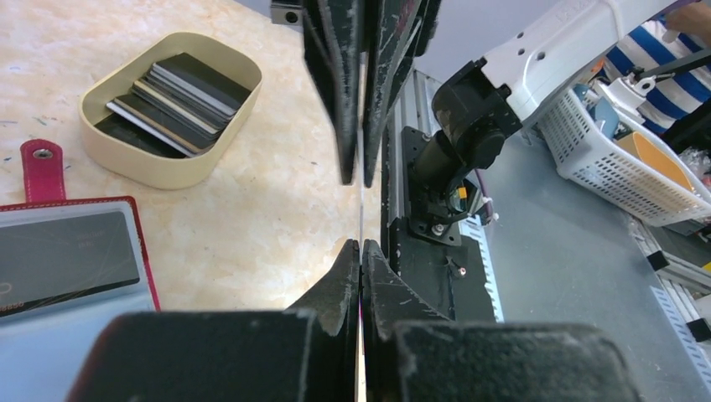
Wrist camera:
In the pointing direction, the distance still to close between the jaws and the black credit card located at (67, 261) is 3.1 centimetres.
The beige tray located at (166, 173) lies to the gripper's left.
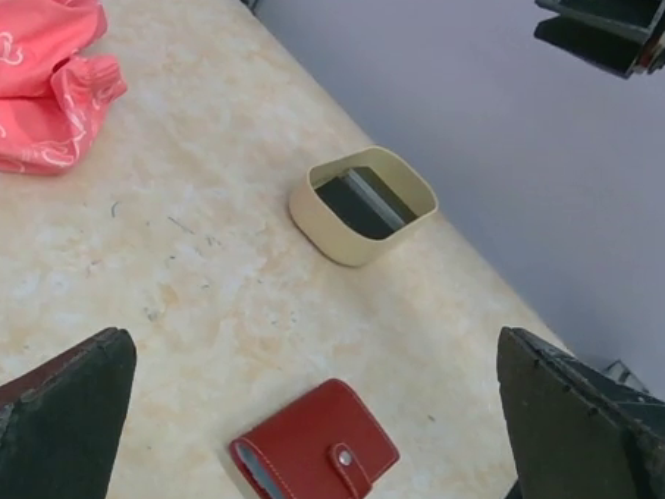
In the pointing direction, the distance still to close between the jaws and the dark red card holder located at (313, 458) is 8.4 centimetres.
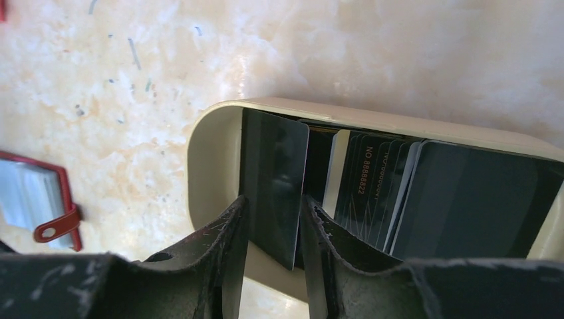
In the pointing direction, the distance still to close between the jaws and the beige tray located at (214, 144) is 3.5 centimetres.
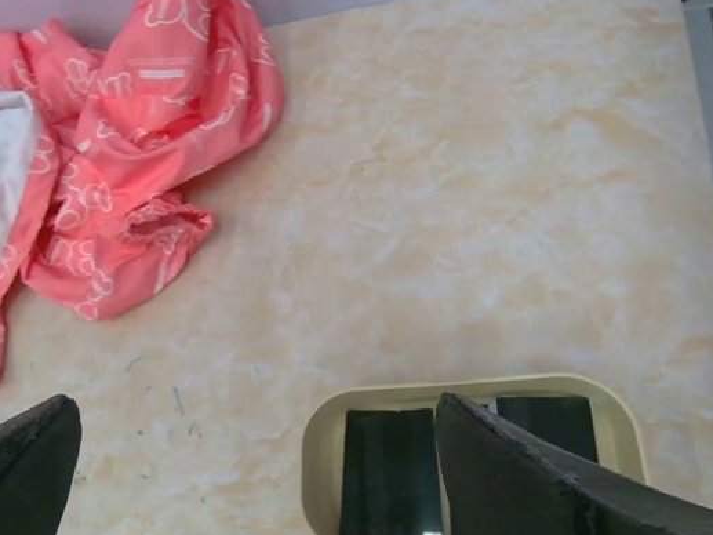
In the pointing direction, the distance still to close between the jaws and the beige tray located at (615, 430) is 8.9 centimetres.
